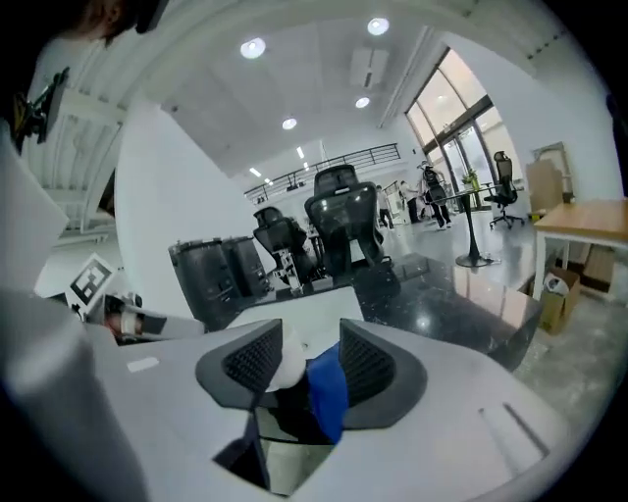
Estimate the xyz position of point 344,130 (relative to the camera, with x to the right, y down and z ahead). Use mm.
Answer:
(1241, -4561, 4827)

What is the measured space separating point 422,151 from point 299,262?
586.6 cm

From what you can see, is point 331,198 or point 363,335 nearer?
point 363,335

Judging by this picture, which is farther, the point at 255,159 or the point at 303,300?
the point at 255,159

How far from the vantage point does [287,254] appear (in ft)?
1.831

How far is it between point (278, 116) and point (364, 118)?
327.8cm

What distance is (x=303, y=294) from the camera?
1.751ft

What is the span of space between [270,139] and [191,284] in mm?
5754

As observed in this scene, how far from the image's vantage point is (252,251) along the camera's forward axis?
7.154ft

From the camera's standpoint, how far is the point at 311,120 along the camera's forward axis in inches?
172.45

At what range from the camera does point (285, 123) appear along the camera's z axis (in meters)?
4.295

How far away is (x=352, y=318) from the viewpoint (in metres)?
0.319

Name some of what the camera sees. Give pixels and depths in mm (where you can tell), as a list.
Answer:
- cloth (326, 391)
- mug (285, 367): 146 mm

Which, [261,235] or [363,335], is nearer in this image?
[363,335]

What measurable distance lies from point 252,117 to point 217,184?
10.691 ft

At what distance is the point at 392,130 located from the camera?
4.561m

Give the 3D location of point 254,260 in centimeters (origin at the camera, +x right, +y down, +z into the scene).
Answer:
(-89.4, 19.7, 216.6)

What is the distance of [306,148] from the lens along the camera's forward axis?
5197 millimetres
